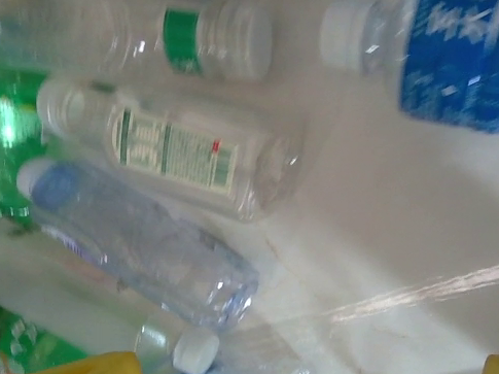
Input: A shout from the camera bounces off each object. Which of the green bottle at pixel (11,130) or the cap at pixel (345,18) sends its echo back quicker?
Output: the cap
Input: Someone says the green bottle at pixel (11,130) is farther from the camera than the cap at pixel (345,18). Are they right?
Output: yes
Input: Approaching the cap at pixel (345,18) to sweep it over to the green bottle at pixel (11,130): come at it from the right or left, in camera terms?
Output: right
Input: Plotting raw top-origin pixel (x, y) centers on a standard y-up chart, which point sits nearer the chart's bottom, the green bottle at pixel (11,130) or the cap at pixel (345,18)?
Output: the cap
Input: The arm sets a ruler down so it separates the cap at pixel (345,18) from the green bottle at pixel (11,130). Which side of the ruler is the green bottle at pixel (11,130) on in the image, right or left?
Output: left
